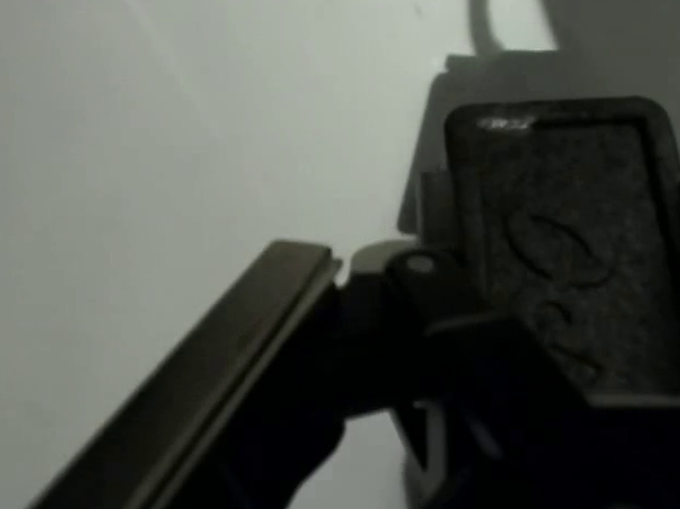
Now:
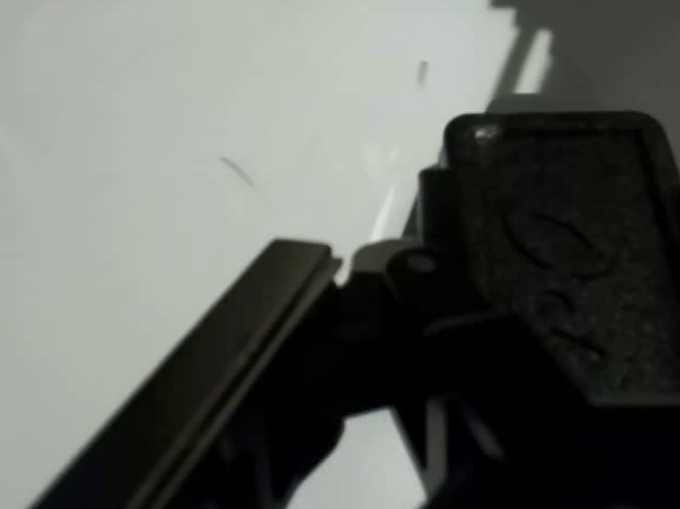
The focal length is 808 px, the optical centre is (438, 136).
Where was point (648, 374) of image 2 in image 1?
moved
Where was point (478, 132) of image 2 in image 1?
moved
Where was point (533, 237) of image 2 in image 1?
moved
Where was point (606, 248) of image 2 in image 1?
moved
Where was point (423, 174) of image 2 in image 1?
on the gripper
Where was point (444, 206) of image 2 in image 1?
on the gripper
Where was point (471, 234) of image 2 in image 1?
on the gripper
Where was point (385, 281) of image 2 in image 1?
on the gripper
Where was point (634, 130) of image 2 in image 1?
moved
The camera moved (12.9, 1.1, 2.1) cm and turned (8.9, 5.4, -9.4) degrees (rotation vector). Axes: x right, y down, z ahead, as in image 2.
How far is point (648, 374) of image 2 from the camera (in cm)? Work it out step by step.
Match in image 1: it moved, so can't triangulate
Depth ≈ 14.0 cm
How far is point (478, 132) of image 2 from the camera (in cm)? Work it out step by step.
Match in image 1: it moved, so can't triangulate
Depth ≈ 16.6 cm
